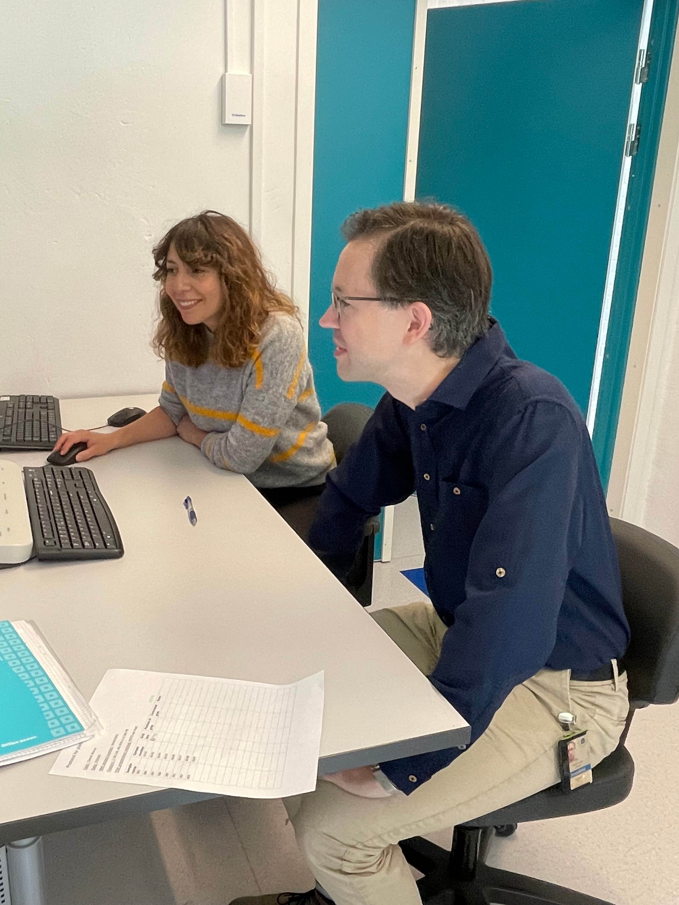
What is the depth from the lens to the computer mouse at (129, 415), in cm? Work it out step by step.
Edges: (109, 425), (140, 407)
Physical span across the view ≈ 9.2 cm
Apparent span = √((140 − 109)² + (425 − 407)²) = 36 px
Focal length ≈ 830 px
Distance = focal length × physical span ÷ apparent span = 830 × 9.2 ÷ 36 = 212.1 cm
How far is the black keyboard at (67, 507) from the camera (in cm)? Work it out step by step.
Edges: (30, 522), (115, 523)
Physical span across the view ≈ 15.2 cm
Apparent span = √((115 − 30)² + (523 − 522)²) = 85 px
Distance = focal length × physical span ÷ apparent span = 830 × 15.2 ÷ 85 = 148.4 cm
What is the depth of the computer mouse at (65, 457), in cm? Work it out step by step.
Edges: (46, 461), (87, 447)
Physical span across the view ≈ 9.5 cm
Apparent span = √((87 − 46)² + (461 − 447)²) = 43 px
Distance = focal length × physical span ÷ apparent span = 830 × 9.5 ÷ 43 = 183.4 cm
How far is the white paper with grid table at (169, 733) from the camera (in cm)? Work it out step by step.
Edges: (61, 752), (319, 757)
Physical span across the view ≈ 28.7 cm
Apparent span = √((319 − 61)² + (757 − 752)²) = 258 px
Distance = focal length × physical span ÷ apparent span = 830 × 28.7 ÷ 258 = 92.3 cm
